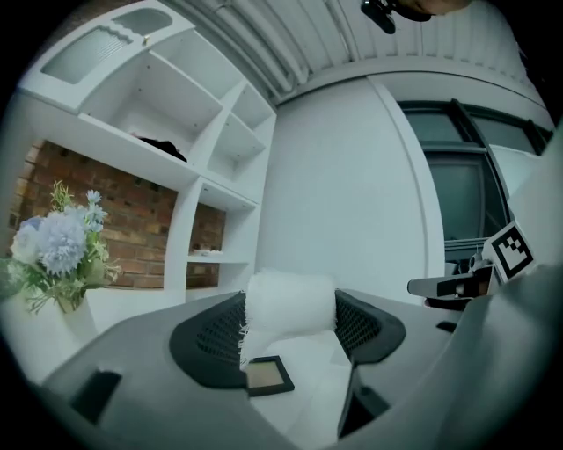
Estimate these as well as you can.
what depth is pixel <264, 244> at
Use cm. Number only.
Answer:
90.7
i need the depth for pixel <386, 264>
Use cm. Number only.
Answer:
52.0
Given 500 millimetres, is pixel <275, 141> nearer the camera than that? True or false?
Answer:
False
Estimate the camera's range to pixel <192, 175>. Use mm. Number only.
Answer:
352
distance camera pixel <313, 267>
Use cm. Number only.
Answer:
70.0
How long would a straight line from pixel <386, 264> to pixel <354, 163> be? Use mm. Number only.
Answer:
591
